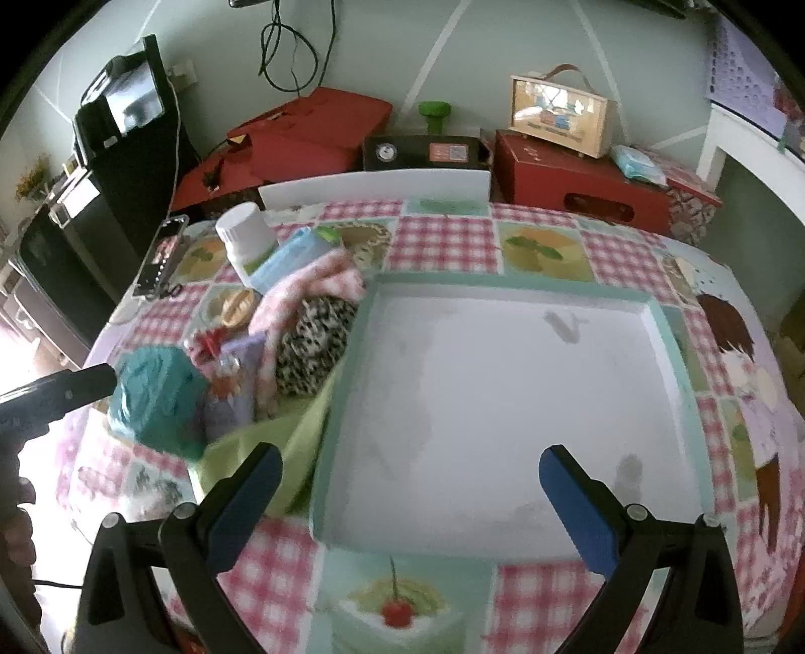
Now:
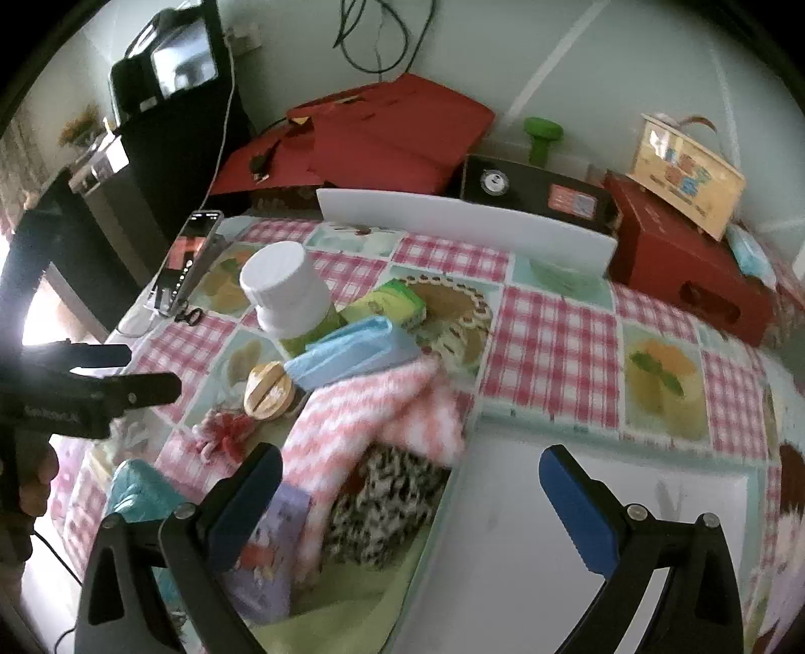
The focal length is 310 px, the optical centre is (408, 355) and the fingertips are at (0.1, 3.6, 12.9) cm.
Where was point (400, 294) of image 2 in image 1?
[324, 232]
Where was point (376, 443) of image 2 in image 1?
[306, 294]
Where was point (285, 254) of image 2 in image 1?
[243, 209]
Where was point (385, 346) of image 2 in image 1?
[309, 243]
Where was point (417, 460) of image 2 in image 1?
[334, 300]
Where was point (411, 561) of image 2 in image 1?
[338, 367]
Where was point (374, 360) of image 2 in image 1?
[303, 255]
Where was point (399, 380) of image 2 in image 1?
[320, 260]
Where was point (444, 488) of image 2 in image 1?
[354, 317]
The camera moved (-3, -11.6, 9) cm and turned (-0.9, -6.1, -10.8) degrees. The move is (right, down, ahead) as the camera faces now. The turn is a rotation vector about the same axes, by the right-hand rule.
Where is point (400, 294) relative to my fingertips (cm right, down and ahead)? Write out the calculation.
Match in image 1: (324, 232)
Lens distortion: too large to triangulate
Estimated depth ≈ 26.3 cm
Right of the camera = (x − centre x) × depth ÷ focal length = (400 − 408) × 26.3 ÷ 310 = -0.7 cm
Down from the camera = (y − centre y) × depth ÷ focal length = (294 − 355) × 26.3 ÷ 310 = -5.2 cm
Offset = (right, down, depth) − fingertips = (-0.7, -5.2, 26.3) − (0.1, 3.6, 12.9) = (-0.8, -8.8, 13.4) cm
Between the fingers? no
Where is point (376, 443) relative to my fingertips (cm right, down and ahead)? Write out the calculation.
Match in image 1: (306, 294)
Lens distortion: small
With the camera's turn undone = (306, 294) rotated by (0.9, 6.1, 10.8) degrees = (354, 276)
Parallax in y = 276 − 443 = -167 px
Pixels from centre = 276 − 355 = -79 px
Depth = (focal length × move down − pixels from centre × move ahead) ÷ parallax = (310 × (-11.6) − (-79) × 9) ÷ (-167) = (-3596 − (-711)) ÷ (-167) = -2885 ÷ (-167) = 17.3 cm
Right of the camera ≈ -1.8 cm
Down from the camera ≈ 5.1 cm
Offset = (right, down, depth) − fingertips = (-1.8, 5.1, 17.3) − (0.1, 3.6, 12.9) = (-1.9, 1.5, 4.4) cm
Between the fingers? no
